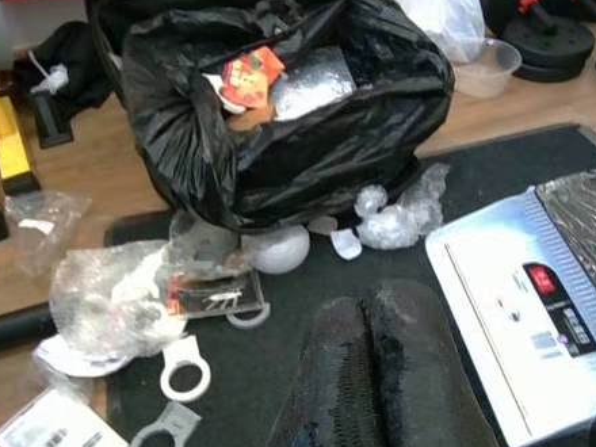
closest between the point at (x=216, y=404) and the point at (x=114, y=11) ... The point at (x=216, y=404).
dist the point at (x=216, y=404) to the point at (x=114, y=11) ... 639 millimeters.
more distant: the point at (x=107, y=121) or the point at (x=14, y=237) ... The point at (x=107, y=121).
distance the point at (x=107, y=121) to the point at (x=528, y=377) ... 973 millimeters.
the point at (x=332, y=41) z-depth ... 989 millimeters.
